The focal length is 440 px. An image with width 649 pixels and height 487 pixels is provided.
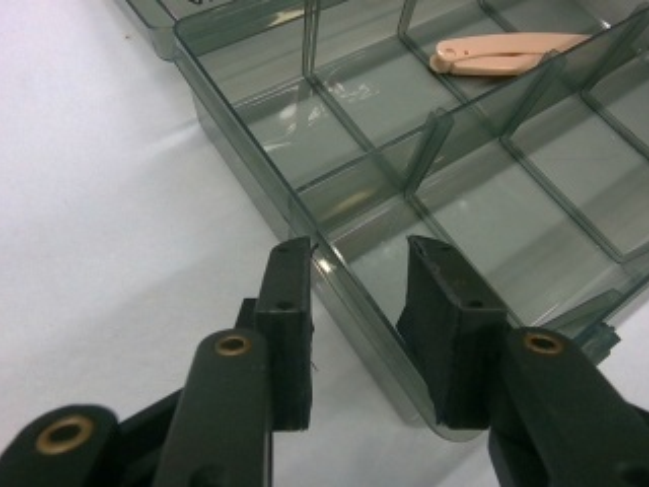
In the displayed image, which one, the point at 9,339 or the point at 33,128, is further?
the point at 33,128

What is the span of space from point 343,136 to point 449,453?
11.2 cm

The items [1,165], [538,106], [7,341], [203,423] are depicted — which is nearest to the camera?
[203,423]

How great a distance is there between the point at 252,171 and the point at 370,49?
0.358 ft

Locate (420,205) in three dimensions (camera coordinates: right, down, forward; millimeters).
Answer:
(34, -13, 157)

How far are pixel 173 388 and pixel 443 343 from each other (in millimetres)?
85

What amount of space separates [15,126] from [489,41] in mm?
186

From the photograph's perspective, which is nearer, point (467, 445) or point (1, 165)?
point (467, 445)

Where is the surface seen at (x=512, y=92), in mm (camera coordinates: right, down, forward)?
(57, -46, 134)

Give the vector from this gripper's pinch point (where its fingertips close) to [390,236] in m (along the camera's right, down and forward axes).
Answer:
(0.013, -0.010, 0.038)

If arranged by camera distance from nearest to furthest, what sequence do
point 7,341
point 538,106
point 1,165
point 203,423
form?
point 203,423 < point 7,341 < point 1,165 < point 538,106

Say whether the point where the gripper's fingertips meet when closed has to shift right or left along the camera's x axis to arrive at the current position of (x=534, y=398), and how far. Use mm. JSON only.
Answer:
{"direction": "right", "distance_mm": 18}

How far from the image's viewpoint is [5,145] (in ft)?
0.50

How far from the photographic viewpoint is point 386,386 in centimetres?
13.2

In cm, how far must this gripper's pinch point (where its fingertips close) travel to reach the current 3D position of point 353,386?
4.0

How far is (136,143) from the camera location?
0.16m

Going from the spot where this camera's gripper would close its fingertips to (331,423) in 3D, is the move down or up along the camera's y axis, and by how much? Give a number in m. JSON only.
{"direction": "down", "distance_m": 0.045}

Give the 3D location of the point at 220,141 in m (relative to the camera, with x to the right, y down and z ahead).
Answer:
(-0.036, -0.036, 0.153)

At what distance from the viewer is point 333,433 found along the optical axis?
12.6 centimetres

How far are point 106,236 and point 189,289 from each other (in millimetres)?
33

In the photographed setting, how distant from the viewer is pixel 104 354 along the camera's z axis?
5.04 inches

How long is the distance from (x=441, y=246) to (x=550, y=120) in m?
0.12

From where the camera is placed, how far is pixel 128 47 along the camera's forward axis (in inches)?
6.92

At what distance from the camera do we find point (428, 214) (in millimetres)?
156

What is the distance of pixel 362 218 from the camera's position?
153 millimetres

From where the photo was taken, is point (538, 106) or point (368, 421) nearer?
point (368, 421)

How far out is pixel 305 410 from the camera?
3.00 inches
